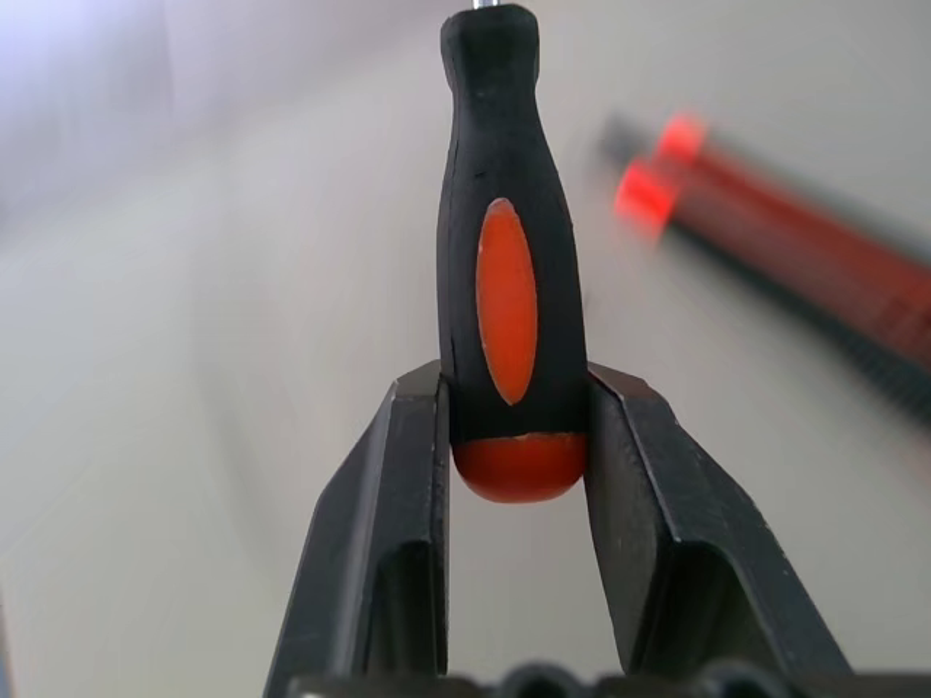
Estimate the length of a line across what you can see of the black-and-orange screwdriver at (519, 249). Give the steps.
Physical size ≈ 2.0 cm
Endpoints: (438, 257), (573, 244)
Apparent size = √((573 - 438)² + (257 - 244)²) = 136 px
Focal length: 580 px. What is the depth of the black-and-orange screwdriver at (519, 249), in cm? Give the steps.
Depth = focal length × physical size / apparent size = 580 × 2.0 / 136 = 8.5 cm
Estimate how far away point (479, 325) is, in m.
0.083
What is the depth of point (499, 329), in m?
0.082
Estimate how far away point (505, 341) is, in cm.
8.2
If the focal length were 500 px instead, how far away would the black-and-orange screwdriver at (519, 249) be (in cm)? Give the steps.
Depth = focal length × physical size / apparent size = 500 × 2.0 / 136 = 7.4 cm
